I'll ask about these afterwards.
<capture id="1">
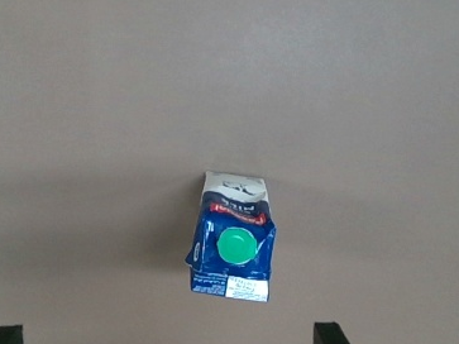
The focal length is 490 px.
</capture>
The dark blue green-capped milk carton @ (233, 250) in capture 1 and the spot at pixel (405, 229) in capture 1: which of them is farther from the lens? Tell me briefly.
Probably the spot at pixel (405, 229) in capture 1.
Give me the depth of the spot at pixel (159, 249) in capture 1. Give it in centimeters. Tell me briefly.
64.8 cm.
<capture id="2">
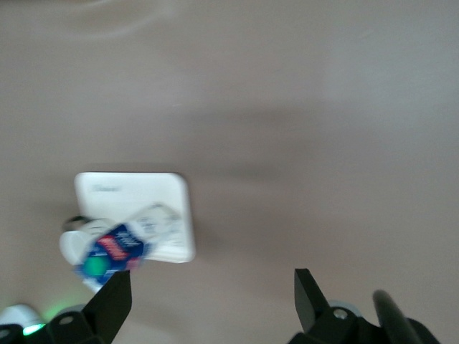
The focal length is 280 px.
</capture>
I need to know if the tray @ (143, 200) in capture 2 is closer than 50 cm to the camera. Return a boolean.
False
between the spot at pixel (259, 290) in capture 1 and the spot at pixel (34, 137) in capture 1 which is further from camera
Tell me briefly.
The spot at pixel (34, 137) in capture 1, by depth.
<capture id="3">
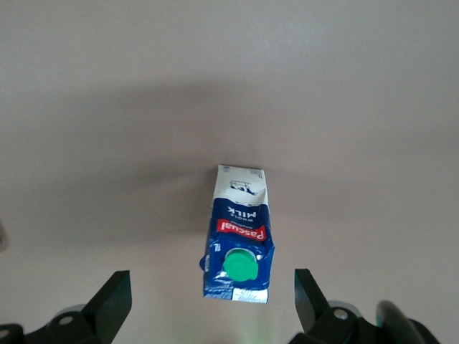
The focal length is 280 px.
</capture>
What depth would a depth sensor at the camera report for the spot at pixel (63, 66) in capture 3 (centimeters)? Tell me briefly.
40.0 cm or so.
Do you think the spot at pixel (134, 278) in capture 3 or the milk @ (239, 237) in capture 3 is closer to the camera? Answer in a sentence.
The milk @ (239, 237) in capture 3 is closer to the camera.
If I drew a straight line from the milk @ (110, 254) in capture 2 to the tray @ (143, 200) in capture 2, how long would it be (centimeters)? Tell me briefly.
Around 19.4 cm, point to point.
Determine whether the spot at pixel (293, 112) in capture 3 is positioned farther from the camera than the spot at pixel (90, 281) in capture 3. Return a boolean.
False
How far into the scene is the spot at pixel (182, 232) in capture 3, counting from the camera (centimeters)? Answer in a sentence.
Its depth is about 50.8 cm.
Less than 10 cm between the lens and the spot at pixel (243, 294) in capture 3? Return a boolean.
False
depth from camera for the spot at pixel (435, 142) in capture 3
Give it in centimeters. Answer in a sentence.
The camera is 44.4 cm from the spot at pixel (435, 142) in capture 3.
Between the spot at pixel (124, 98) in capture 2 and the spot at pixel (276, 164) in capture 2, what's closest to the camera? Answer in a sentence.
The spot at pixel (276, 164) in capture 2 sits closer.
